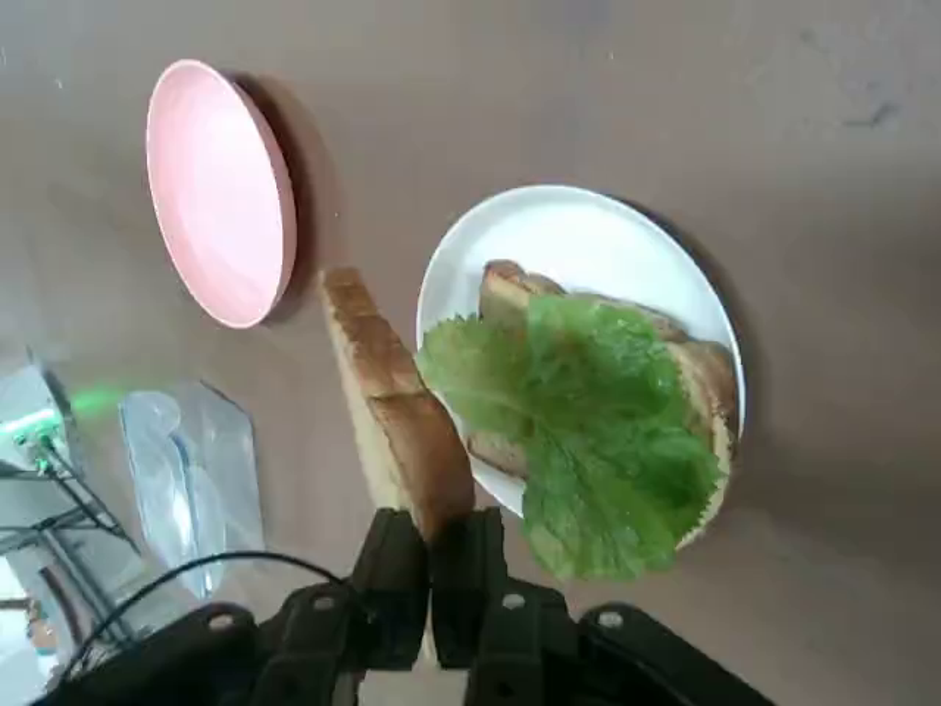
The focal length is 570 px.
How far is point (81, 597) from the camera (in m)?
1.68
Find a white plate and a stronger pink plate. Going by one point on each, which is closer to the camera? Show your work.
White plate: at (577, 236), depth ≈ 26.8 cm
Stronger pink plate: at (221, 183), depth ≈ 46.2 cm
Comparison: 26.8 < 46.2
Closer to the camera: white plate
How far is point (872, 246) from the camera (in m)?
0.20
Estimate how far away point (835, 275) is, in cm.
21.1
